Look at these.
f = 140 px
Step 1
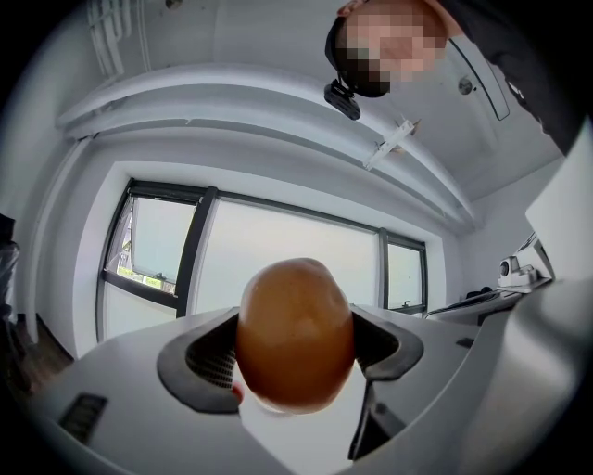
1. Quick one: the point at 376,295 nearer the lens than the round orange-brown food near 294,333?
Nope.
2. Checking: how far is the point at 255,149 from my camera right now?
839 mm.
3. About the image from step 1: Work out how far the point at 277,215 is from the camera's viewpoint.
1142 mm.
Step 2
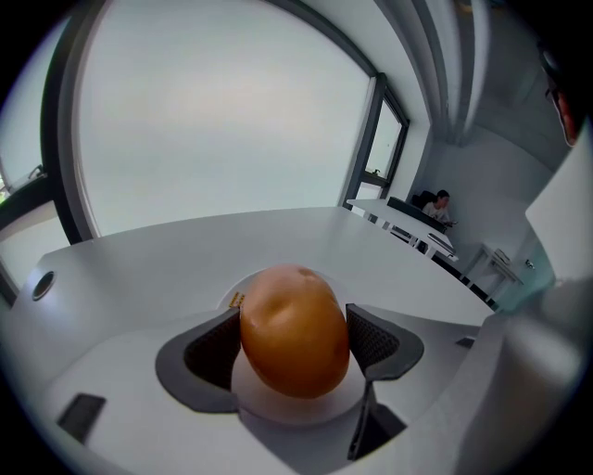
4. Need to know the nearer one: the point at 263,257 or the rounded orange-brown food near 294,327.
The rounded orange-brown food near 294,327.
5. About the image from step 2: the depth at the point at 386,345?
50 mm.
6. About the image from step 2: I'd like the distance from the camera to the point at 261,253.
228 mm.
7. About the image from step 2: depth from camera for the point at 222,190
577 mm.
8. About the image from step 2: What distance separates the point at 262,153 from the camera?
598 mm.
